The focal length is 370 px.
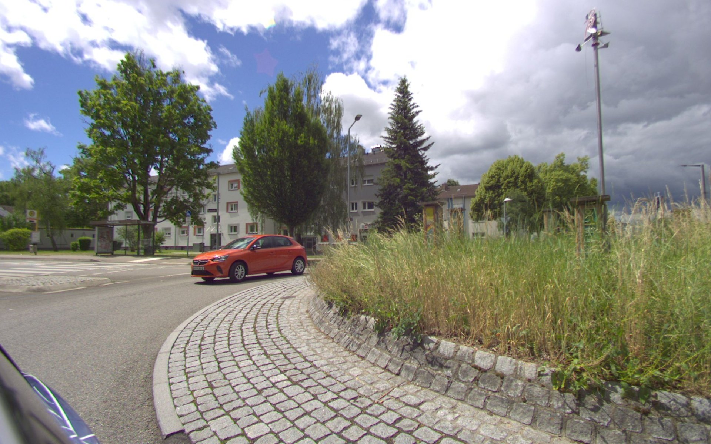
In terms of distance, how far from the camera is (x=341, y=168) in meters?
32.9

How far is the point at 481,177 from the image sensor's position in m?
55.7

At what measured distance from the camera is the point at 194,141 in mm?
30615

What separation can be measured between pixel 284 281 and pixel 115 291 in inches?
187

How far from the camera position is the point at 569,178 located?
6107cm

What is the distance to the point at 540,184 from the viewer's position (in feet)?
166

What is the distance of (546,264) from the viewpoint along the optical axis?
349 cm

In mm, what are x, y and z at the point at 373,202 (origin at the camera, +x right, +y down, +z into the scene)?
(2503, -1890, 40140)

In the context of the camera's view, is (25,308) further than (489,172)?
No

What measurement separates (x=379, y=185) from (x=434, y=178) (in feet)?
15.4

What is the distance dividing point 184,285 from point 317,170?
35.9ft

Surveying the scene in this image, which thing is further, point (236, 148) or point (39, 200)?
point (39, 200)

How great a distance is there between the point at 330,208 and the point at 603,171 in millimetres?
25052

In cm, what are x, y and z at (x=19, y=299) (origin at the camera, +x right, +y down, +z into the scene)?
(-831, 193, 930)

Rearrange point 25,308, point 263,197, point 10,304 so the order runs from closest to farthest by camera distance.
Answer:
1. point 25,308
2. point 10,304
3. point 263,197

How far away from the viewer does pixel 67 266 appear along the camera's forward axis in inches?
810

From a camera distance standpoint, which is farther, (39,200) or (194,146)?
(39,200)

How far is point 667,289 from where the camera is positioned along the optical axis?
288cm

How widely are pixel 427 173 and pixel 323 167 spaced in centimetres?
1551

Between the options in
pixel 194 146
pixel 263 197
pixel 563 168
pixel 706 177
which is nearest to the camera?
pixel 263 197

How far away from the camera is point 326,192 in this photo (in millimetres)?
21462

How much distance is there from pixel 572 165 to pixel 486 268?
234 feet

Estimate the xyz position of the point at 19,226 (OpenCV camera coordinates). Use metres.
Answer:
(-35.16, 0.66, 39.26)
